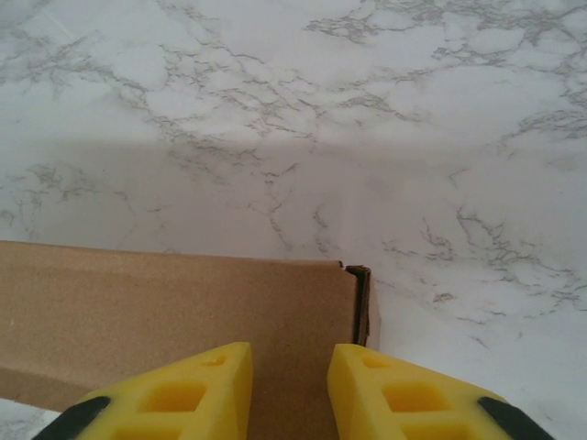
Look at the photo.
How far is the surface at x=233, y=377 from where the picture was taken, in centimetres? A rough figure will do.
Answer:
7 centimetres
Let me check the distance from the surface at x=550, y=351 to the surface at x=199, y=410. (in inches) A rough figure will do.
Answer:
9 inches
